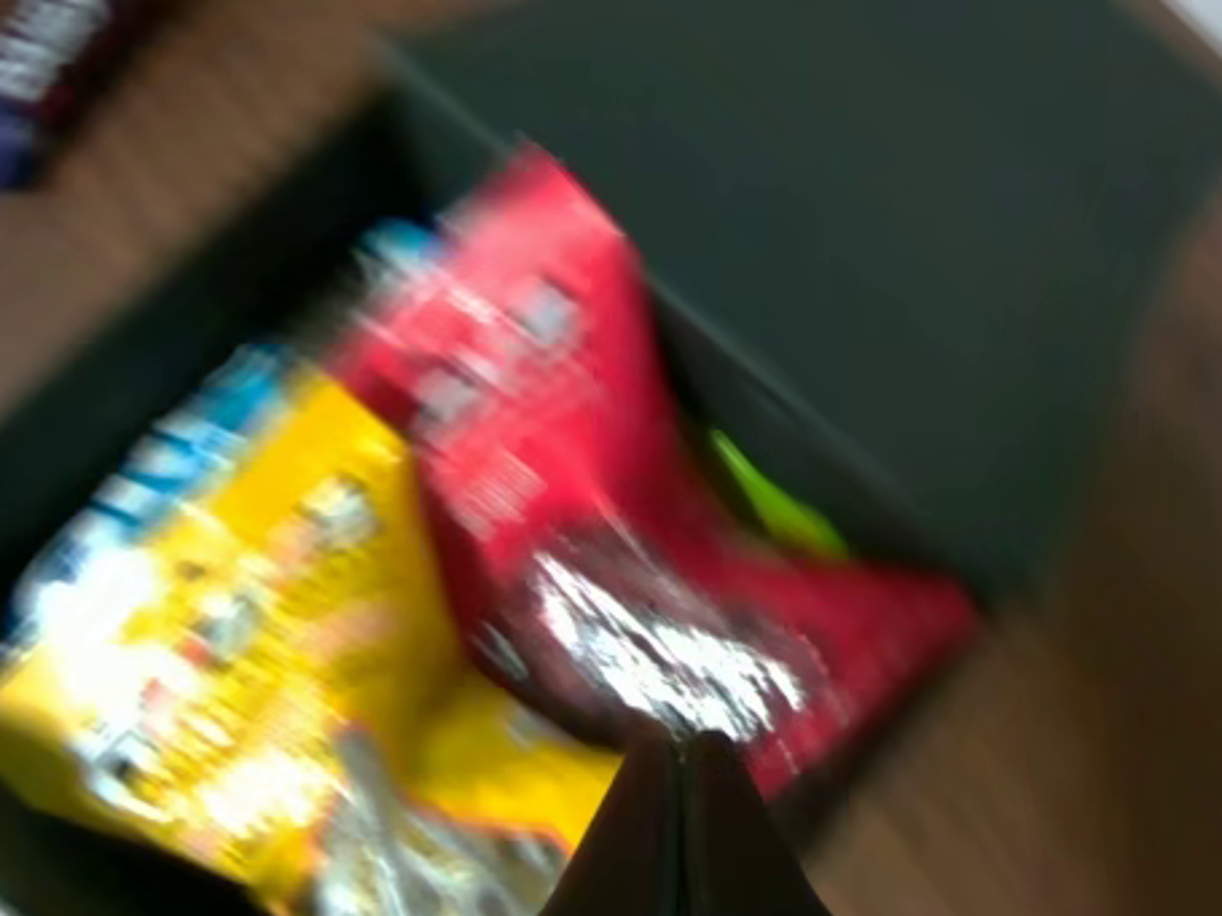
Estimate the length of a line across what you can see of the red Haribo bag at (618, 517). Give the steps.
Real size ~ 13.2 cm
Opposite edges: (405, 291), (835, 749)
Size in the image = sqrt((835 - 405)**2 + (749 - 291)**2) = 628 px
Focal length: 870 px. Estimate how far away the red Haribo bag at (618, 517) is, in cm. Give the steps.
Distance = focal length * real size / size in the image = 870 * 13.2 / 628 = 18.3 cm
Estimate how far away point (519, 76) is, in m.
0.21
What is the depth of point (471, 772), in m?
0.18
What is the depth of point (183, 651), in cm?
17.5
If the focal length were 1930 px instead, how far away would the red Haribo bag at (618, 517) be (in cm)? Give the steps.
Distance = focal length * real size / size in the image = 1930 * 13.2 / 628 = 40.6 cm
